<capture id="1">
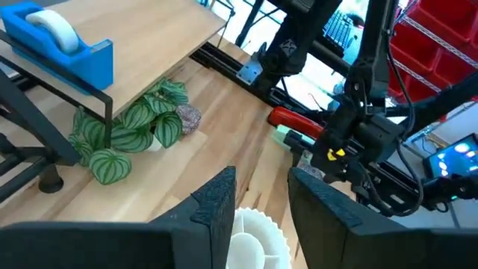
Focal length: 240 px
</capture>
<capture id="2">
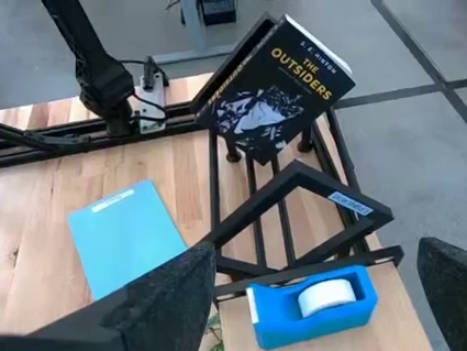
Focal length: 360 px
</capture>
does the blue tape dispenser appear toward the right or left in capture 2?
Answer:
right
